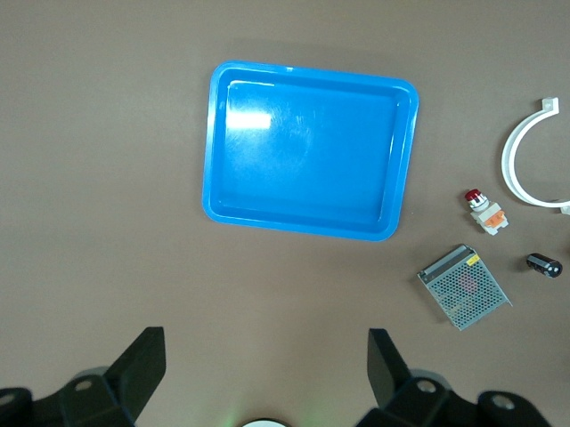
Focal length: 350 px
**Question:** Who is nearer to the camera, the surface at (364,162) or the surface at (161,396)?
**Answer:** The surface at (364,162), I think.

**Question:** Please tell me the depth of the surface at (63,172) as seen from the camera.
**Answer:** I'd estimate 61.3 cm.

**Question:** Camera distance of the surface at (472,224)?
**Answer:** Estimated at 60.6 cm.

